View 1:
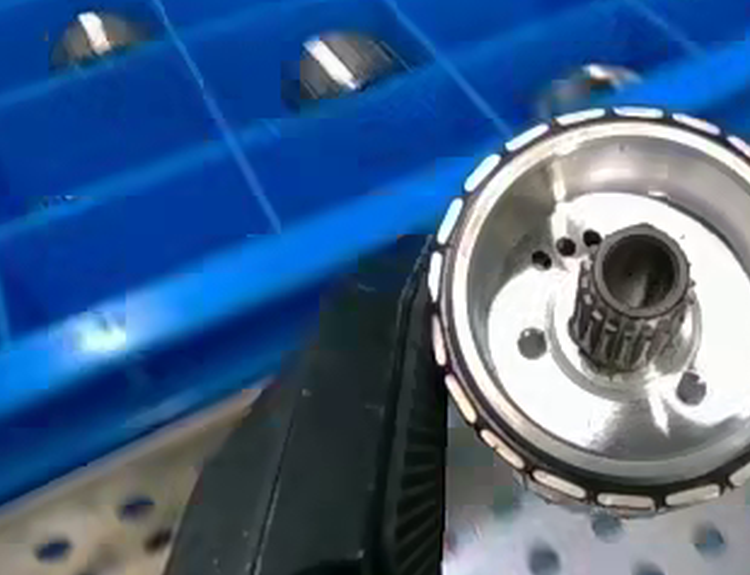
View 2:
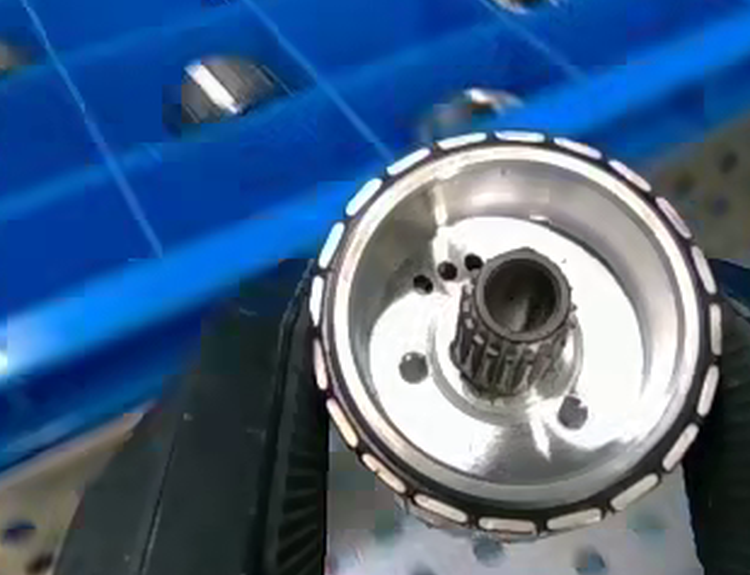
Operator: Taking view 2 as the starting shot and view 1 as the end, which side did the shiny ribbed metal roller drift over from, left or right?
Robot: left
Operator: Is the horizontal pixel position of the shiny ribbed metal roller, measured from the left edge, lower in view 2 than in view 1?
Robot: yes
